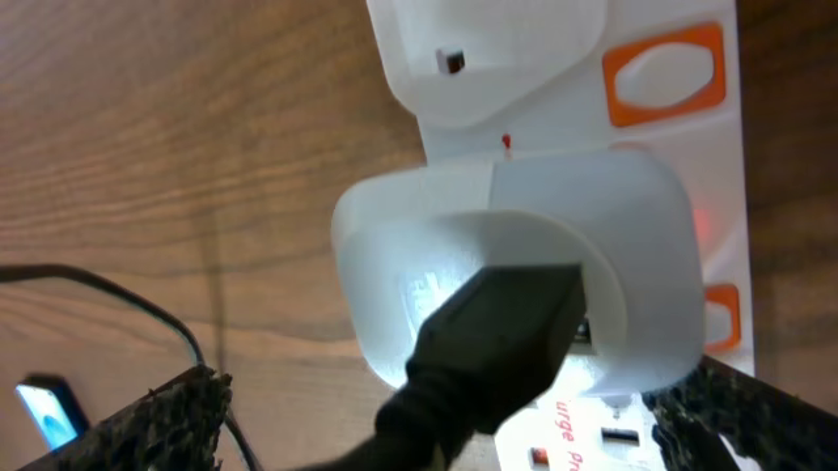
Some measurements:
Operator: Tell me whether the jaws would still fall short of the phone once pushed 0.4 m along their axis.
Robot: No.
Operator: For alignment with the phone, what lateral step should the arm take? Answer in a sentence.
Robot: The sideways correction needed to align the end effector with the phone is 0.286 m to the left.
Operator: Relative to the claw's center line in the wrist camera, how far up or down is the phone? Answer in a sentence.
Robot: In the wrist view, the vertical jog that puts the tool tip in line with the phone is 0.176 m down.
